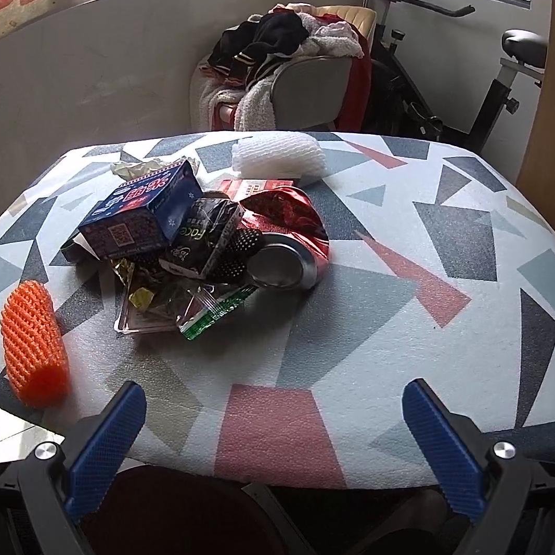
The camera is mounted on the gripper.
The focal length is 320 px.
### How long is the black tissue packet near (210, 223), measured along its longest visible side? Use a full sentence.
Measured end to end, the black tissue packet near (210, 223) is approximately 69 mm.

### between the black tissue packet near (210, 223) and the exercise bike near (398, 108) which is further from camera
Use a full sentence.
Between the exercise bike near (398, 108) and the black tissue packet near (210, 223), the one that lies farther from the camera is the exercise bike.

